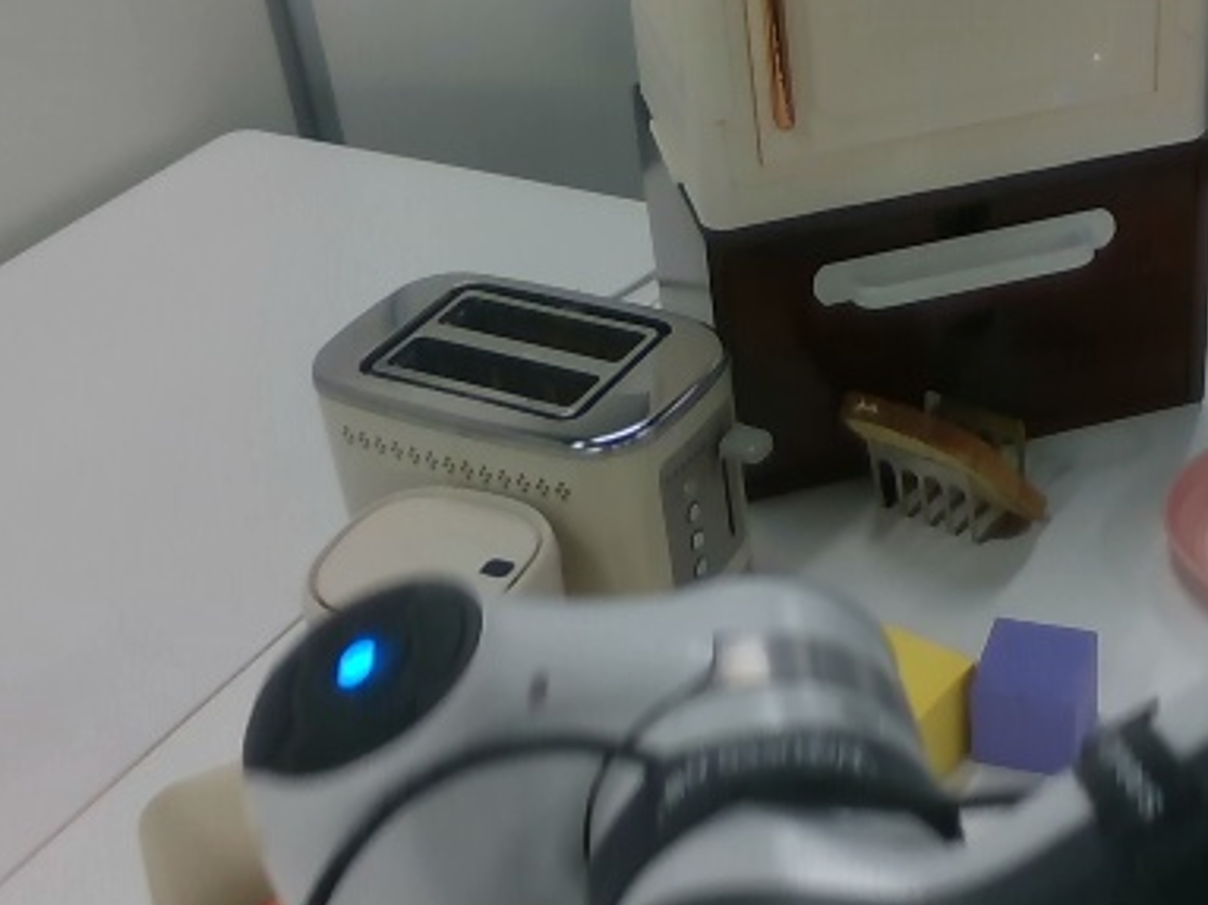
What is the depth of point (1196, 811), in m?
0.420
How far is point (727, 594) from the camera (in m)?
0.528
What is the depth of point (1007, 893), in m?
0.424
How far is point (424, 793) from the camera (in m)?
0.468
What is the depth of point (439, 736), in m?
0.467
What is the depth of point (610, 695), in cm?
49.2
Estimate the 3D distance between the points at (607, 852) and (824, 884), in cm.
7.1
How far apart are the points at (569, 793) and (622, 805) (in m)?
0.021
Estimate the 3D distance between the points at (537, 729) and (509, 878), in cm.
3.9
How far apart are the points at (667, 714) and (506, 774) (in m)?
0.044
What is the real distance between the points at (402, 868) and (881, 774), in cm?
12.0
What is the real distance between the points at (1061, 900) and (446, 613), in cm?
17.2
